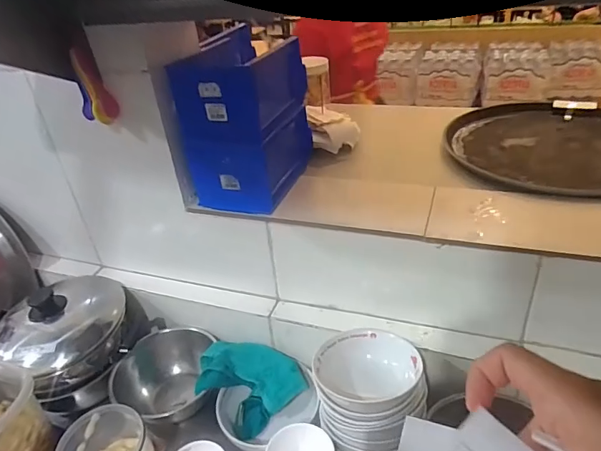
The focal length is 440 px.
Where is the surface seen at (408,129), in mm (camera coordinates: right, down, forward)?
(222, -197, 907)

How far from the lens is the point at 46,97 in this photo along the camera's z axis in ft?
2.364

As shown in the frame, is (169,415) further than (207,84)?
Yes

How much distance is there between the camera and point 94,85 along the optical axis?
0.656m

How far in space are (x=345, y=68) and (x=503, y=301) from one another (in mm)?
1059

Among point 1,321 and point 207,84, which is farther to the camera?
point 1,321

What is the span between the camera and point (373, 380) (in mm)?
623

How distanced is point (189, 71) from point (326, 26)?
883 millimetres

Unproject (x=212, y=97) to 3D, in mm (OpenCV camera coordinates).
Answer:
(-124, -179, 624)

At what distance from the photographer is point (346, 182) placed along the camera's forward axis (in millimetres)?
773

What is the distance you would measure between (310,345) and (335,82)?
1.023m

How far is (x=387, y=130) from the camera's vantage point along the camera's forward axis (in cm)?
92.1

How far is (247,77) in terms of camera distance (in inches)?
23.89

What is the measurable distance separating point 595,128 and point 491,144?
7.67 inches

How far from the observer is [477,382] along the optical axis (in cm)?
26.2

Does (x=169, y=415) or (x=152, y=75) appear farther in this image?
(x=169, y=415)

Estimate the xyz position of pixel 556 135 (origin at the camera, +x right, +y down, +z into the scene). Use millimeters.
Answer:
(486, -171, 837)

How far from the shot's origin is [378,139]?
0.894 meters

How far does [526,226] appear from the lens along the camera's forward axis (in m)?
0.646

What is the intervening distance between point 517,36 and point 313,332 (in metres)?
2.044

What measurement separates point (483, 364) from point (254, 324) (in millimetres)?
677

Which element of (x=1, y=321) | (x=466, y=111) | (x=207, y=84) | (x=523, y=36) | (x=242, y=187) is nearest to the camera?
(x=207, y=84)

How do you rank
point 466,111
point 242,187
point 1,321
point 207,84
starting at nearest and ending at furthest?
point 207,84
point 242,187
point 1,321
point 466,111
